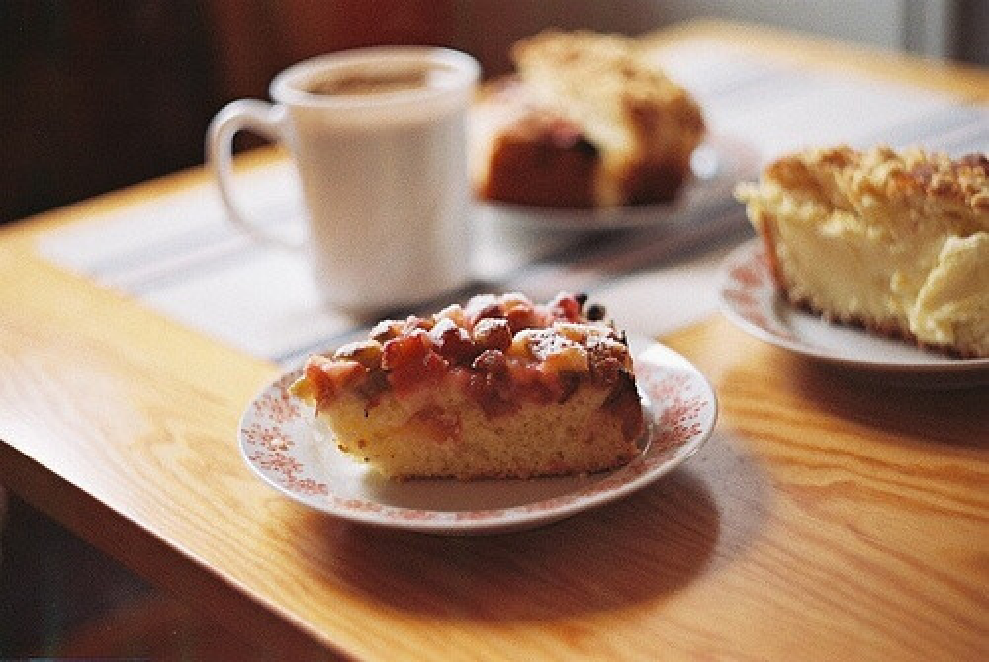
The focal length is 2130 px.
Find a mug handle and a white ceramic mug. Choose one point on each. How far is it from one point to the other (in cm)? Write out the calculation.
Mug handle: pixel (224, 157), depth ≈ 94.2 cm
White ceramic mug: pixel (368, 168), depth ≈ 88.7 cm
Gap across the image ≈ 6.8 cm
Depth gap = 94.2 - 88.7 = 5.5 cm
Straight-line distance = sqrt(gap across the image^2 + depth gap^2) = sqrt(6.8^2 + 5.5^2) = 8.7 cm
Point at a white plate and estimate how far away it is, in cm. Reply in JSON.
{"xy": [469, 502], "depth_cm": 70.8}
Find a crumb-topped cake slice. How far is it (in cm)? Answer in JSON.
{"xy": [483, 394], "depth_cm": 70.9}
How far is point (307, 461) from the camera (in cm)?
73.3
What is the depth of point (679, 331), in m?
0.858
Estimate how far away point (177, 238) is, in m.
1.016
